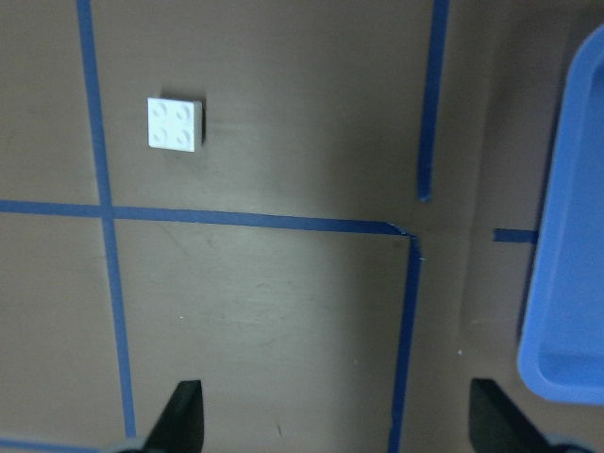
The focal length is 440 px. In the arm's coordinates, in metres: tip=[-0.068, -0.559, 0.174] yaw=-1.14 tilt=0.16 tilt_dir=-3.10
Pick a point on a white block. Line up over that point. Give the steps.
White block: pixel (175, 120)
Going straight down, the gripper lands at: (335, 240)
Error right in the image ~ -0.111 m
Error up in the image ~ 0.094 m
Image right, in the arm's axes = (cos(yaw), sin(yaw)) = (cos(-1.14), sin(-1.14)) = (0.418, -0.909)
Image up, in the arm's axes = (-sin(yaw), cos(yaw)) = (0.909, 0.418)
Move = error right * image right + error up * image up = -0.111 * (0.418, -0.909) + 0.094 * (0.909, 0.418) = (0.039, 0.140) m
Goal = tip + move = (-0.068, -0.559) + (0.039, 0.140) = (-0.029, -0.419) m
Distance to move = sqrt(0.039**2 + 0.140**2) = 0.145 m
Lined up before moving (within 0.02 m)? 0.145 >= 0.02, so no
